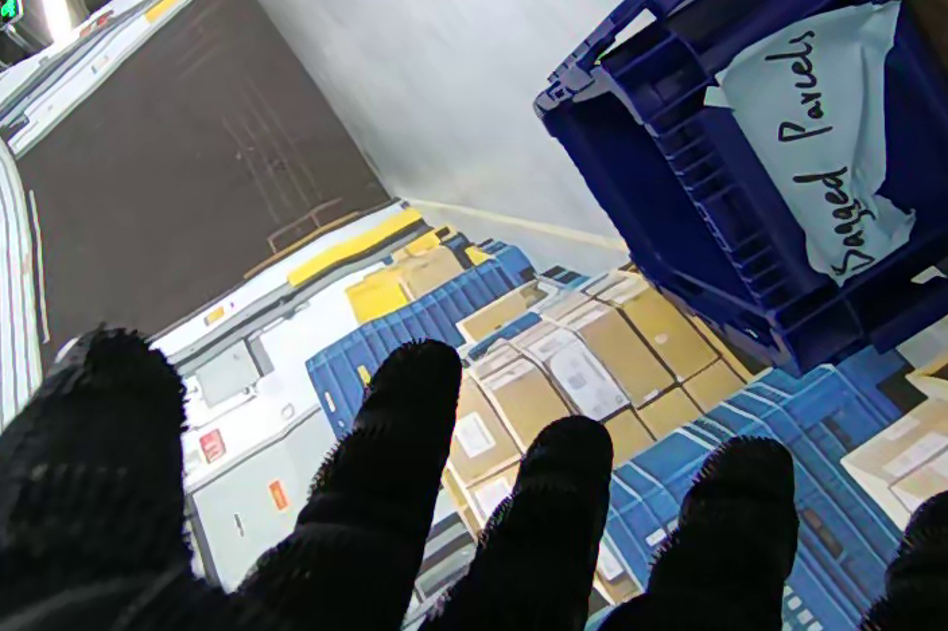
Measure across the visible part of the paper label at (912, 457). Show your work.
Real size: about 5.1 cm
Edge pixels: (888, 474), (945, 434)
Size in pixels = sqrt((945 - 888)^2 + (474 - 434)^2) = 70 px
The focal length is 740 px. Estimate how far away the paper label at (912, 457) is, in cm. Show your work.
Distance from the camera = focal length * real size / size in pixels = 740 * 5.1 / 70 = 53.9 cm
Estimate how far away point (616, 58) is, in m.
0.371
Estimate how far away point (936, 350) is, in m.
0.544
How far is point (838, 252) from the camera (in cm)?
36.2
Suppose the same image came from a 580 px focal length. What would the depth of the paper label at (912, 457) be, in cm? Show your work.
Distance from the camera = focal length * real size / size in pixels = 580 * 5.1 / 70 = 42.3 cm
